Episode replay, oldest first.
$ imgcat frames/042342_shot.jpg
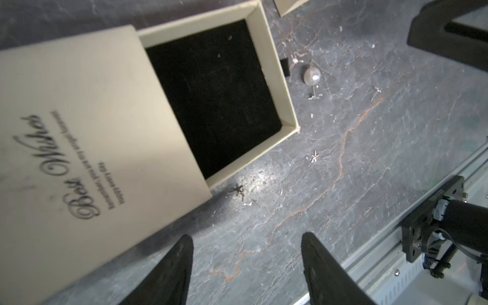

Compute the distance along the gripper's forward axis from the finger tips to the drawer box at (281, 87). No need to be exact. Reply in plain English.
About 6 centimeters, forward only.
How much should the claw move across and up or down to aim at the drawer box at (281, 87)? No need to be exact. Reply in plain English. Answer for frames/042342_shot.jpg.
Shift 2 centimeters to the right and 7 centimeters up.
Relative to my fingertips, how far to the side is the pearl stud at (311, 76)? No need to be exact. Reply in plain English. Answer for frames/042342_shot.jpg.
6 centimeters to the right.
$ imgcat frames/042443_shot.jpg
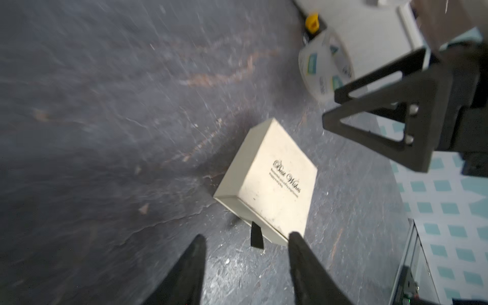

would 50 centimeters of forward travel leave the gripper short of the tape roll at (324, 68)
no
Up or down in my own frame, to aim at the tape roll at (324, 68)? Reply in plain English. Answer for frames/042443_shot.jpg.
Up, in its own frame.
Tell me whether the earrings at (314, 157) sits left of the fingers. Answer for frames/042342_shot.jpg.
no
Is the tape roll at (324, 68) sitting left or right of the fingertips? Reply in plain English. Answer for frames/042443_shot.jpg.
For the tape roll at (324, 68), it's right.
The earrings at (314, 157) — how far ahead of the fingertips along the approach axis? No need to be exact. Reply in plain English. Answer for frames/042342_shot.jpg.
8 centimeters along the approach axis.
